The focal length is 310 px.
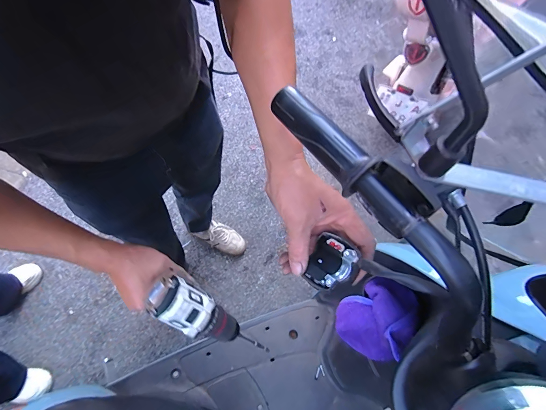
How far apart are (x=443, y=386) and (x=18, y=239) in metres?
0.491

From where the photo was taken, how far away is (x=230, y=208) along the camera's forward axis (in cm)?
135.7

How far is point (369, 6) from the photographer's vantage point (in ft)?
6.654

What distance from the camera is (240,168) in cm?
144.6

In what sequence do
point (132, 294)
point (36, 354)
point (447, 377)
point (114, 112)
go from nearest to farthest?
point (114, 112) → point (447, 377) → point (132, 294) → point (36, 354)

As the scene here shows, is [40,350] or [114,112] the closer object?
[114,112]

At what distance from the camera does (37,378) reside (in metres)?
1.007

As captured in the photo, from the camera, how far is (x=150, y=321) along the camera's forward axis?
3.736 ft

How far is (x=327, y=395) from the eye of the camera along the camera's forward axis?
0.819 metres

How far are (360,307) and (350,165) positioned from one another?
0.317 m

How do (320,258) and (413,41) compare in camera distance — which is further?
(413,41)

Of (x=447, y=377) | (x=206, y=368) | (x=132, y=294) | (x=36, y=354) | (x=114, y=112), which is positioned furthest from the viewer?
(x=36, y=354)

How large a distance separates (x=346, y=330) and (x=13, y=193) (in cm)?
52.1

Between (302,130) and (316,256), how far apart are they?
0.487ft

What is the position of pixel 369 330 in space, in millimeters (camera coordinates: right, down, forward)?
(146, 191, 486)

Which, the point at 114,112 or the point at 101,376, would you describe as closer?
the point at 114,112

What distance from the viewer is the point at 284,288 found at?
4.064 feet

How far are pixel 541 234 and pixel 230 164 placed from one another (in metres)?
1.191

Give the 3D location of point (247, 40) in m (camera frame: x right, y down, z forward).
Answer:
(-0.028, -0.177, 0.331)

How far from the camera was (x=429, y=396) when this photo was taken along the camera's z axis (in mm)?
317

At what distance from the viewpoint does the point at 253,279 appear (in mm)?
1244

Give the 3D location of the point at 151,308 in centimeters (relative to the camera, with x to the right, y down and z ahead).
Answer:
(-15.2, 12.9, 37.3)

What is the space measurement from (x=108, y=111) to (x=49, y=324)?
3.981 ft
